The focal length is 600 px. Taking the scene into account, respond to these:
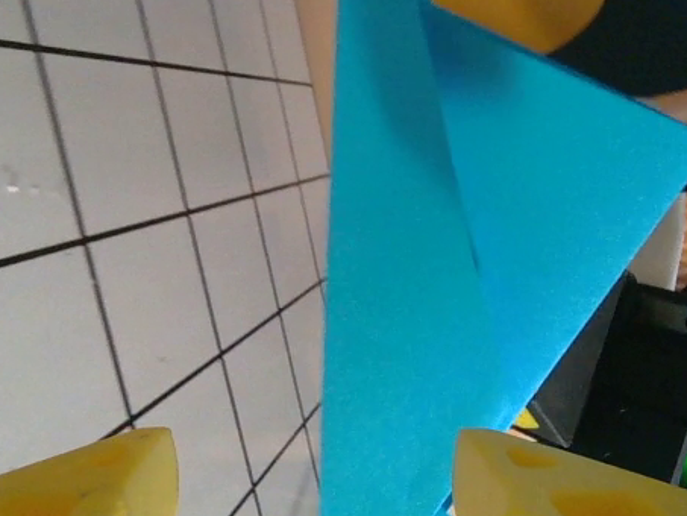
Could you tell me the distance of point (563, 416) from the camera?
0.189 m

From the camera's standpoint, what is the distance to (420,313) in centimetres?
13.8

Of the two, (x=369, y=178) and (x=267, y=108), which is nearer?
(x=369, y=178)

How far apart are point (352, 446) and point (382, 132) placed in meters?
0.077

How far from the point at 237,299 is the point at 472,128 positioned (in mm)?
341

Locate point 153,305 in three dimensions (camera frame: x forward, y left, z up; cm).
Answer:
(35.0, 11.2, -2.8)

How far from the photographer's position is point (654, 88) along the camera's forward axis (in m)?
0.631

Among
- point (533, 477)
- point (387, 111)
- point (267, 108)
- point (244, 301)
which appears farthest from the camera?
point (267, 108)

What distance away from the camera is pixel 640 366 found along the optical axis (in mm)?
210

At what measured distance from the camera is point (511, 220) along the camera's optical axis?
0.423ft

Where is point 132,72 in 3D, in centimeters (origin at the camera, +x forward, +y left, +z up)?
(35.9, 13.0, 11.5)

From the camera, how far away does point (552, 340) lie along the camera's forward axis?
0.439ft

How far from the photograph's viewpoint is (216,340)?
0.410 metres

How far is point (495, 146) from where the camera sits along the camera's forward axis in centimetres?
12.6

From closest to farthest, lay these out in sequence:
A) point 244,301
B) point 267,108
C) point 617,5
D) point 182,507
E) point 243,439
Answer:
1. point 182,507
2. point 243,439
3. point 244,301
4. point 267,108
5. point 617,5

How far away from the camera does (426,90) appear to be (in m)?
0.124

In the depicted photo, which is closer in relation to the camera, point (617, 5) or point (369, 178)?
point (369, 178)

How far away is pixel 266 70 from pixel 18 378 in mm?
376

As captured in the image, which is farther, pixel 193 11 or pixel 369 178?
pixel 193 11

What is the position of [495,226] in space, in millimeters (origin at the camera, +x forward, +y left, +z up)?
(130, -32, 7)

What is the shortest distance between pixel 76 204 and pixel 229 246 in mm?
154

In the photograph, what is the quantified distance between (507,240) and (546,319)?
0.064 ft

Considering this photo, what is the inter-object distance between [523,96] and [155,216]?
284 millimetres
